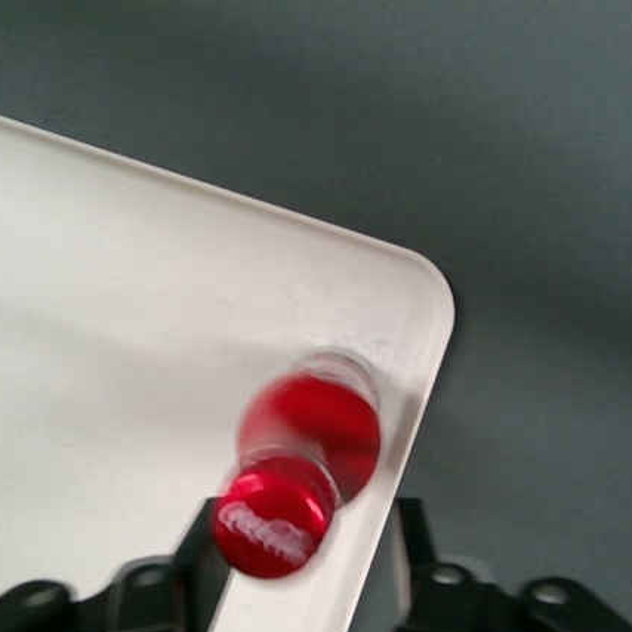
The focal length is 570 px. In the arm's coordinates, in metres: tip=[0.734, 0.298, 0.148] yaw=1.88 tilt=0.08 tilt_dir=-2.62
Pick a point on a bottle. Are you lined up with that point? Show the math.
Bottle: pixel (305, 459)
Where the gripper would land: (305, 528)
Offset right in the picture ≈ 0.003 m
Offset up in the picture ≈ 0.025 m
Picture right, in the arm's axes = (cos(yaw), sin(yaw)) = (cos(1.88), sin(1.88)) = (-0.304, 0.953)
Picture up, in the arm's axes = (-sin(yaw), cos(yaw)) = (-0.953, -0.304)
Move = offset right × picture right + offset up × picture up = 0.003 × (-0.304, 0.953) + 0.025 × (-0.953, -0.304) = (-0.025, -0.005) m
New position = tip + move = (0.734, 0.298) + (-0.025, -0.005) = (0.709, 0.293) m
Distance to move = √((-0.025)² + (-0.005)²) = 0.025 m
Lined up (within 0.02 m)? 0.025 ≥ 0.02, so no
